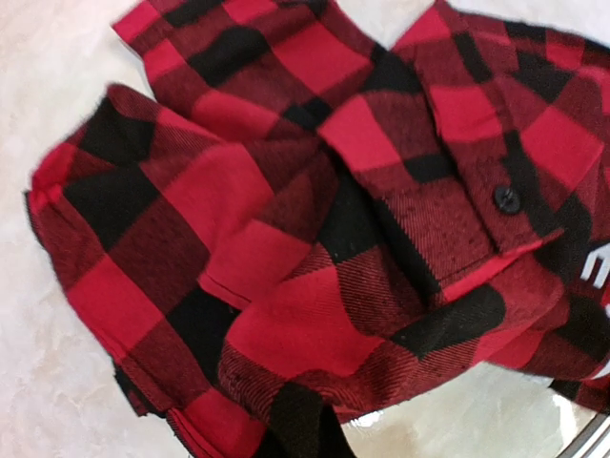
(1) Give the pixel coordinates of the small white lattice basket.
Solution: I don't see the small white lattice basket anywhere in the frame.
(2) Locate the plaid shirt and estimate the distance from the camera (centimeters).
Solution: (314, 219), 12.4 centimeters
